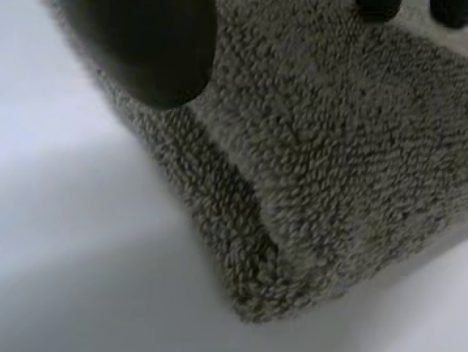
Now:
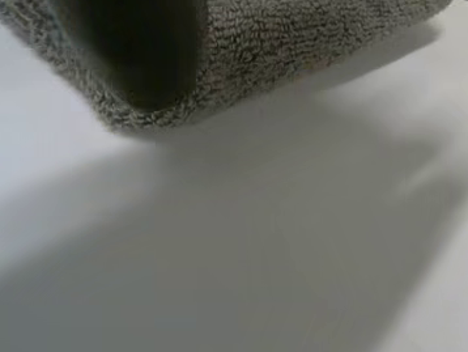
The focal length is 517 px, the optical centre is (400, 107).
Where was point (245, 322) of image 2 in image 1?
out of view
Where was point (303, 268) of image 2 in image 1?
out of view
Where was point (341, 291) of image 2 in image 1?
out of view
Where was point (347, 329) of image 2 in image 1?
out of view
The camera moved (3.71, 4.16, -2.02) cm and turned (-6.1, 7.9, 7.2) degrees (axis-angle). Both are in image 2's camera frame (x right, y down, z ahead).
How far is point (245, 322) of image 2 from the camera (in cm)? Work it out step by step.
Same point in image 1: out of view, so can't triangulate
Depth by eye ≈ 18.1 cm
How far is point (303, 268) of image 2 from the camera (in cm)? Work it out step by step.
Same point in image 1: out of view, so can't triangulate
Depth by eye ≈ 20.5 cm
